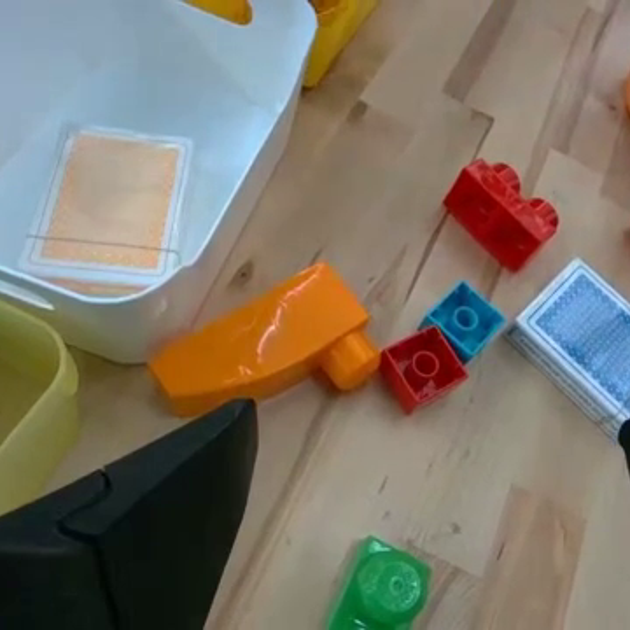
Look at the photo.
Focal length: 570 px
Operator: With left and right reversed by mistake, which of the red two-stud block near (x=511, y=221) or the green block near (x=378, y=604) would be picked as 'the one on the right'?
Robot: the green block
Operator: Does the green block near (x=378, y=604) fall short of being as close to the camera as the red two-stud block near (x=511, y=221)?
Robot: no
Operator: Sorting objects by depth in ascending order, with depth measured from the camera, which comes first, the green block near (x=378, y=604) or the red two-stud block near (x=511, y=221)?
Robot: the green block
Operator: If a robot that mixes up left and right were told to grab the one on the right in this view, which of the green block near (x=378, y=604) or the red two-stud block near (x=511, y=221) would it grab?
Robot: the green block
